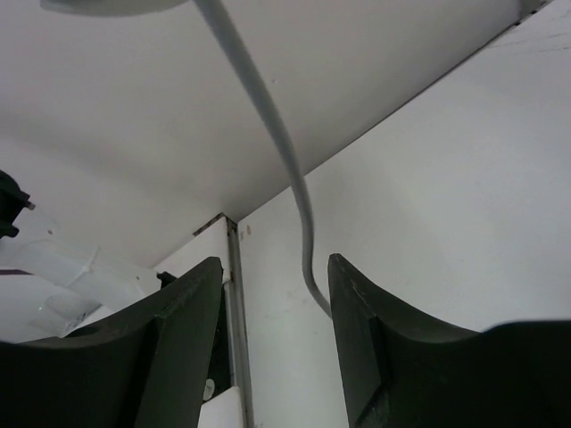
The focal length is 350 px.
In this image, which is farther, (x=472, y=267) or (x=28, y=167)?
(x=28, y=167)

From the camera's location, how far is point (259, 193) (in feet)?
2.65

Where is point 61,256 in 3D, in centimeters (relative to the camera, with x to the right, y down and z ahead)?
(-26.7, 4.7, 41.2)

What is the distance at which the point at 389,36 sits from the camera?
65.2 cm

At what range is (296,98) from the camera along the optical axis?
68.9 centimetres

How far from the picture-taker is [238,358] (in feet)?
1.72

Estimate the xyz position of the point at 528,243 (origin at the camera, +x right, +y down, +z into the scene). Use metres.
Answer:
(0.258, 0.029, 0.372)

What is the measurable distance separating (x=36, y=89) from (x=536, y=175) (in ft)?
2.46

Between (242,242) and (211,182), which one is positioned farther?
(211,182)

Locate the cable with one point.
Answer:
[268, 125]

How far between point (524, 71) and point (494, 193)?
0.729 ft

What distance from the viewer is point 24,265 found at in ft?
1.31

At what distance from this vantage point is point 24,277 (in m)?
0.87

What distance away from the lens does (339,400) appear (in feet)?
1.30

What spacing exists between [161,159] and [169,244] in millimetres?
231

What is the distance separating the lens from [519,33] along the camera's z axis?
0.56 meters

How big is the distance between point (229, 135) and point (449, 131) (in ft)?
1.32

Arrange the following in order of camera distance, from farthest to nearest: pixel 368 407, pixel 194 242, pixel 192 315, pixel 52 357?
pixel 194 242, pixel 192 315, pixel 368 407, pixel 52 357
